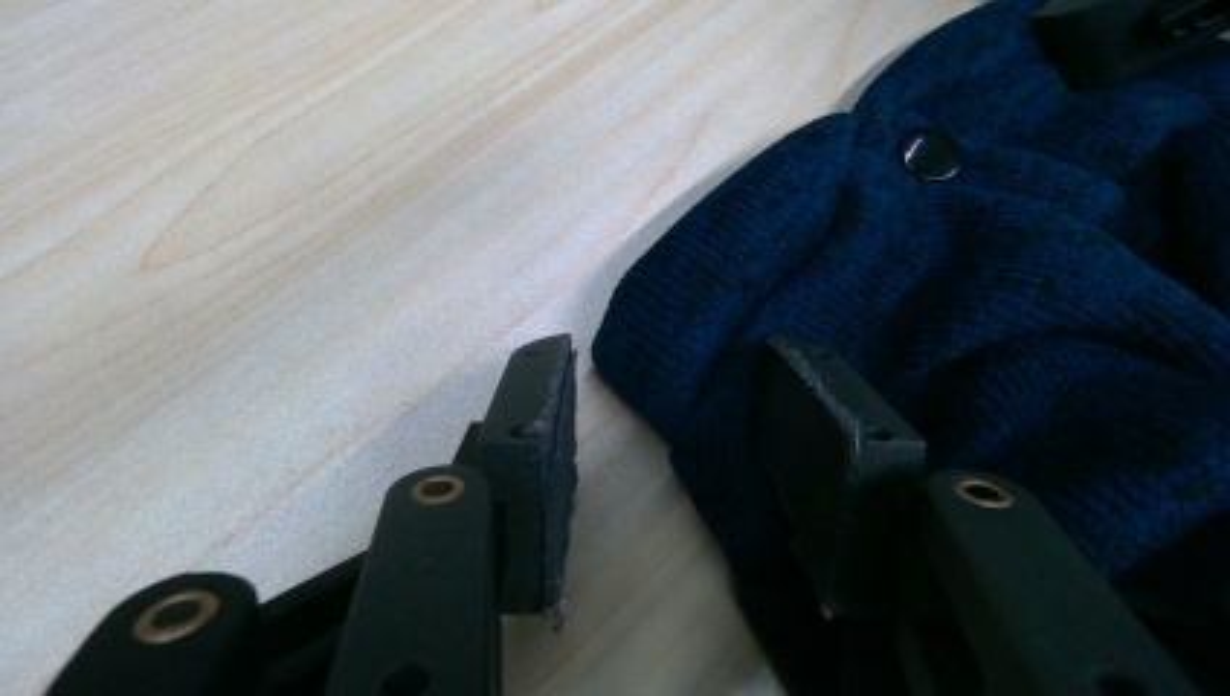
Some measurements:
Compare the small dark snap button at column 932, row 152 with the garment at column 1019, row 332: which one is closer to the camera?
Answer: The garment.
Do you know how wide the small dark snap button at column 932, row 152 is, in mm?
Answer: The small dark snap button at column 932, row 152: about 11 mm.
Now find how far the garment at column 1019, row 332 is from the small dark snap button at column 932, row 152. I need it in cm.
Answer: They're about 4.1 cm apart.
